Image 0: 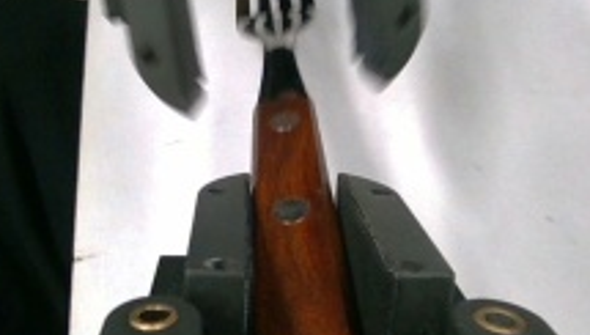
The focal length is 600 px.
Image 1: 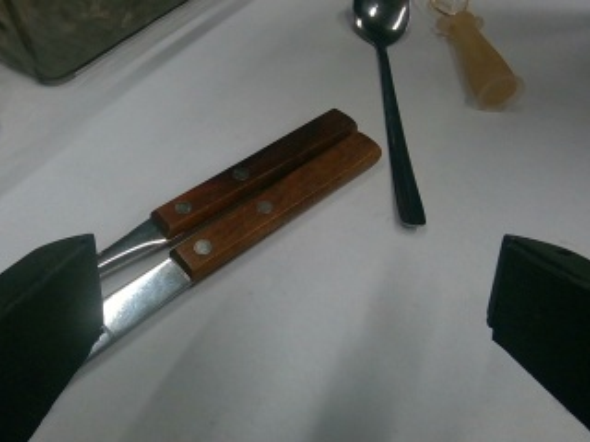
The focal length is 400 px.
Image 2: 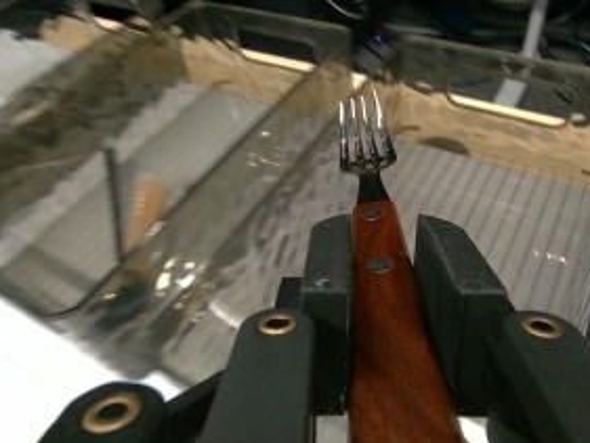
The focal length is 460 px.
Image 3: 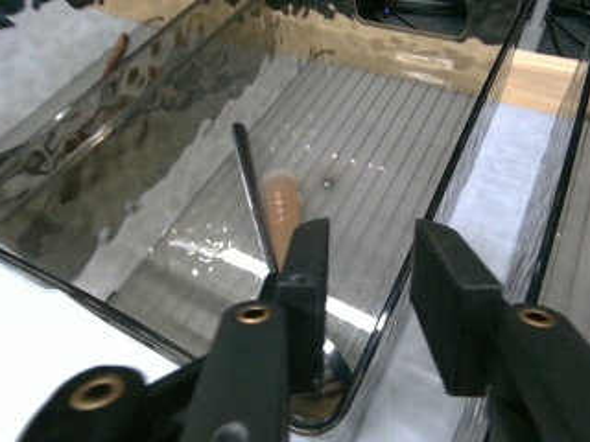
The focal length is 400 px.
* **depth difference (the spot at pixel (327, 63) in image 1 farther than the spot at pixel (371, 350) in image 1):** 9.4 cm
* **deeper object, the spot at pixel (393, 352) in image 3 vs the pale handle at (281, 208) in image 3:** the pale handle at (281, 208) in image 3
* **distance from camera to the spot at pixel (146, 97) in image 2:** 38.4 cm
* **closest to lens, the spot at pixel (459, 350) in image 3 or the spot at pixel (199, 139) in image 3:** the spot at pixel (459, 350) in image 3
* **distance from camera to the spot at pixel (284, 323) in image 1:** 13.1 cm
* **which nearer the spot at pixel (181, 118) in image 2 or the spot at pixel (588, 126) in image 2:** the spot at pixel (588, 126) in image 2
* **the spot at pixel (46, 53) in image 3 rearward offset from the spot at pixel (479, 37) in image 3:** 8.3 cm
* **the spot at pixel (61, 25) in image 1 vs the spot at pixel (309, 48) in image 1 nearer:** the spot at pixel (61, 25) in image 1
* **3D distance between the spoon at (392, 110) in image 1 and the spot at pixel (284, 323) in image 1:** 12.4 cm
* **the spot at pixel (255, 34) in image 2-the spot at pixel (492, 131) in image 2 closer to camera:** the spot at pixel (492, 131) in image 2
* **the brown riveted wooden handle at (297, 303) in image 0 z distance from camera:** 8.2 cm
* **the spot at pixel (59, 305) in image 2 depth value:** 30.4 cm
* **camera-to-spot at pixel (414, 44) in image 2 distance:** 30.7 cm
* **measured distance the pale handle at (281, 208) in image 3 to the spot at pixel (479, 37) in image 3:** 17.6 cm
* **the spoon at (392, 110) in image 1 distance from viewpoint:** 20.2 cm
